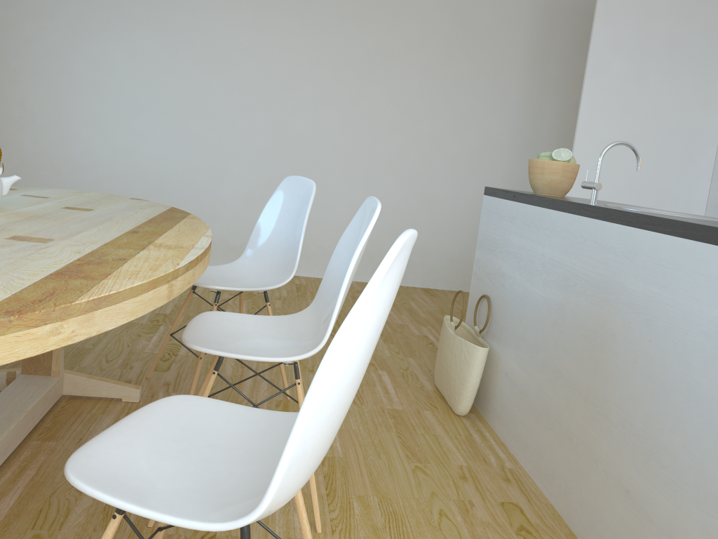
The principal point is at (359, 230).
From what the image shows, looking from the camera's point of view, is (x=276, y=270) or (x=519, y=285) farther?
(x=276, y=270)

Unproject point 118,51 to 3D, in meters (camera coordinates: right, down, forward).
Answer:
(-1.82, -1.35, 4.69)

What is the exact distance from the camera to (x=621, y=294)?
171 centimetres

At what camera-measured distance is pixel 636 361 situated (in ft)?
5.28

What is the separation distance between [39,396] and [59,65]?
11.0 ft

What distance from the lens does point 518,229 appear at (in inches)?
96.7

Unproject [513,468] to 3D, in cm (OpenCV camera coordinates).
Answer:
(54, 83, 218)

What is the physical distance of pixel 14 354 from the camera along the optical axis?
87 cm

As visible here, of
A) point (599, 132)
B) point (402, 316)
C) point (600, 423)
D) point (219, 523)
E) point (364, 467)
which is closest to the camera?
point (219, 523)

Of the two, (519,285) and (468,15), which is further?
(468,15)

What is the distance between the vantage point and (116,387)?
2310mm

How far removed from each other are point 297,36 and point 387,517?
12.8ft

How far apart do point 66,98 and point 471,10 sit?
3.23m

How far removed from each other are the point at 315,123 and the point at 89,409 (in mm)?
3173

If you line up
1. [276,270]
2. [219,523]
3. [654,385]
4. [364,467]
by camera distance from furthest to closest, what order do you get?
[276,270] > [364,467] > [654,385] > [219,523]

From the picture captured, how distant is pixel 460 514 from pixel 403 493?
183mm

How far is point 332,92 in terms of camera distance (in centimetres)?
494

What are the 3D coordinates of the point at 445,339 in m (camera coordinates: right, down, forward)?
(0.38, 0.48, 2.75)

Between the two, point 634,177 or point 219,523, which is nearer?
point 219,523

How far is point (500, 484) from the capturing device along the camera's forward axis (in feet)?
6.73

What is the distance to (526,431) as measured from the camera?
7.21 feet

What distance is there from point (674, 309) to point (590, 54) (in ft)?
8.86

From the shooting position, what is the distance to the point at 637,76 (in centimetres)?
384
